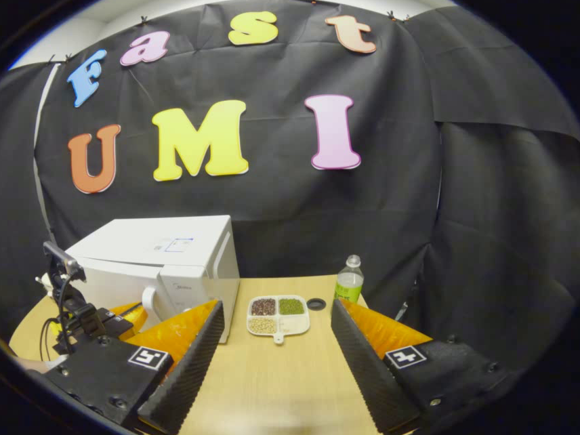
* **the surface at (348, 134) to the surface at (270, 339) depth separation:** 21.6cm
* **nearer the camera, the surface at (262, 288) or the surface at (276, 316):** the surface at (276, 316)
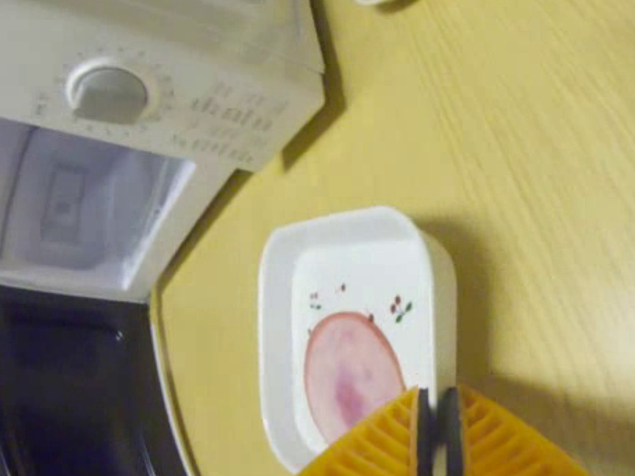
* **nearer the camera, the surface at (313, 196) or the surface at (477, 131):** the surface at (477, 131)
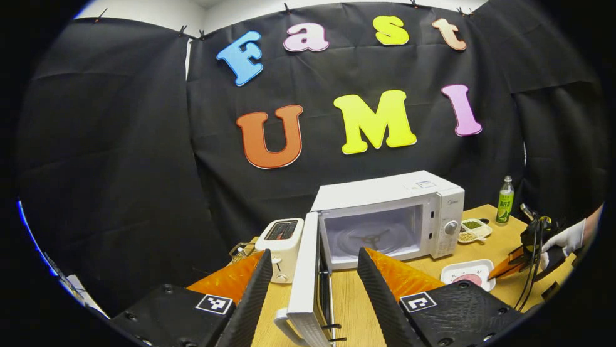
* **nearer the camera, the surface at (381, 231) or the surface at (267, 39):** the surface at (381, 231)
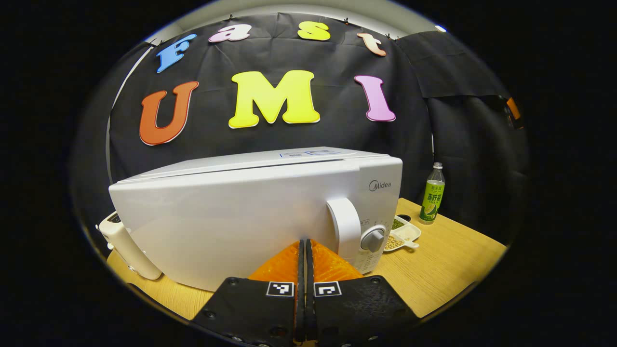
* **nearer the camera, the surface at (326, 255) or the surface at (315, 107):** the surface at (326, 255)
